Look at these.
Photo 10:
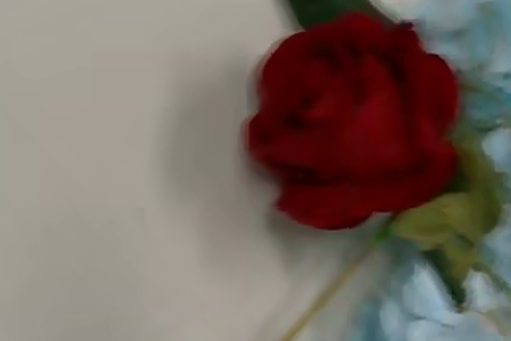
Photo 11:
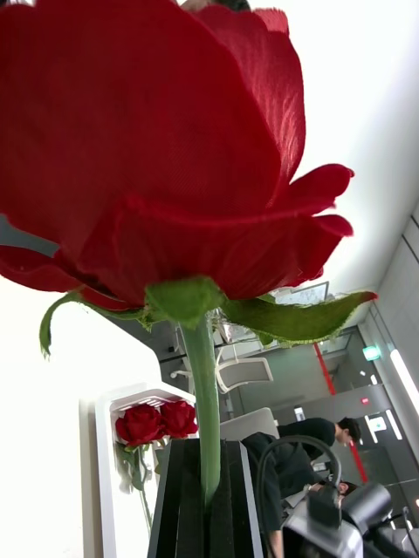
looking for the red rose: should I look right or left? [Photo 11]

Left.

